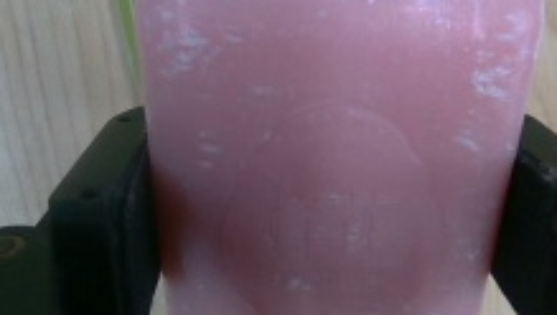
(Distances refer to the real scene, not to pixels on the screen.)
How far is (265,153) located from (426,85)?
0.02m

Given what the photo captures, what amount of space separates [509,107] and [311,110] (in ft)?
0.07

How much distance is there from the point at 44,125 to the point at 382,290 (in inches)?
4.93

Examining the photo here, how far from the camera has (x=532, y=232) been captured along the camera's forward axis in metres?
0.07

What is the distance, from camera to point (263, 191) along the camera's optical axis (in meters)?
0.07

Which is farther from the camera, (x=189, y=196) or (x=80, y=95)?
(x=80, y=95)

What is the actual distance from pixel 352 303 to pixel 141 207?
3.0 centimetres

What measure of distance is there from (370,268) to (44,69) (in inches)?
4.89

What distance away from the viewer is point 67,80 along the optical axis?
0.524 ft

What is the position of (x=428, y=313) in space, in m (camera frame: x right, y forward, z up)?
(0.020, 0.075, -0.021)

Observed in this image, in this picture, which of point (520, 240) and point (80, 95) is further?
point (80, 95)

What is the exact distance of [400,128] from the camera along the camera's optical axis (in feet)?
0.20

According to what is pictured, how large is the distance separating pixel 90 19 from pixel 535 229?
0.13m

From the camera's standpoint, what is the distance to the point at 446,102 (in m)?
0.06

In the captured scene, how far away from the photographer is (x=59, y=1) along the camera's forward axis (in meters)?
0.15

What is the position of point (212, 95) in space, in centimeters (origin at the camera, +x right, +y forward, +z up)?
(-0.7, 6.2, 0.7)

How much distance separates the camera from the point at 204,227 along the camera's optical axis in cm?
6.8

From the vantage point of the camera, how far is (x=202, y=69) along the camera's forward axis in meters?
0.06

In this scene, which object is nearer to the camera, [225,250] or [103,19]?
[225,250]

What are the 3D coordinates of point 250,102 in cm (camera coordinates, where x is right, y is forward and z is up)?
(-0.3, 6.1, 0.6)

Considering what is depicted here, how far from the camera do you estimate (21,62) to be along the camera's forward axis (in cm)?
15.7
